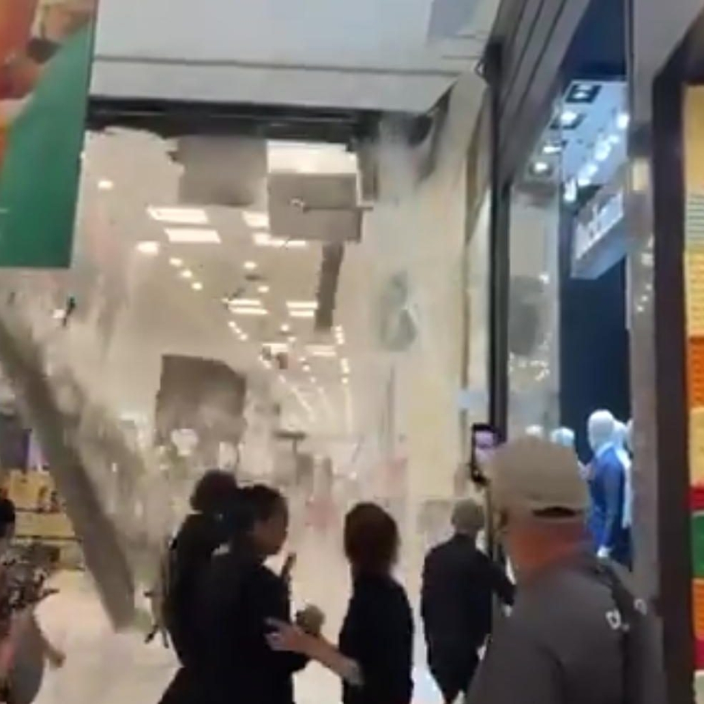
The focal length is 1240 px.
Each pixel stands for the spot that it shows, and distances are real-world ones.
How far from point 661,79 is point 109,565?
4281 millimetres

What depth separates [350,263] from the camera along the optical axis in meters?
6.37

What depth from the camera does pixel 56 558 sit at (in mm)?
5977

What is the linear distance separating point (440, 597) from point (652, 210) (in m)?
2.72

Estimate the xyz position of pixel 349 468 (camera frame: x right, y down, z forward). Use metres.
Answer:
(-0.01, 0.58, 6.20)

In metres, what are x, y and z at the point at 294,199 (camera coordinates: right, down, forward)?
(-0.29, -0.79, 6.38)

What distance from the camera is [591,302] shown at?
19.1ft

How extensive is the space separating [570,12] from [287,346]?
2.76m

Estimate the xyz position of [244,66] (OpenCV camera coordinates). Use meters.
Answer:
(-0.53, -1.42, 6.16)

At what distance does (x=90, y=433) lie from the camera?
20.1 feet

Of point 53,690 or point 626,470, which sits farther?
point 53,690

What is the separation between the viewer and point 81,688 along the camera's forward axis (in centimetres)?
600

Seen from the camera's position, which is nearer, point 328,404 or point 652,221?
point 652,221

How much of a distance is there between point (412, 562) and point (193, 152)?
2.42m

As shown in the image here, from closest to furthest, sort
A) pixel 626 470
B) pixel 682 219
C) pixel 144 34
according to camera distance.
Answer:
pixel 682 219 < pixel 626 470 < pixel 144 34

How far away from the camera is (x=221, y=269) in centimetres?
640

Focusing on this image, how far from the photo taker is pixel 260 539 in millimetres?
3641

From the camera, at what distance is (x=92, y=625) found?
6070 mm

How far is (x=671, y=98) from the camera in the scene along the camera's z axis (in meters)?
2.53

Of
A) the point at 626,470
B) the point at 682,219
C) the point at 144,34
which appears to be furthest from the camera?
the point at 144,34

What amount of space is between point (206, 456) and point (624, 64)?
3.05 meters

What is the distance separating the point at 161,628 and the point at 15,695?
107 inches

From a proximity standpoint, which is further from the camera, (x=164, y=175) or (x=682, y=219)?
(x=164, y=175)
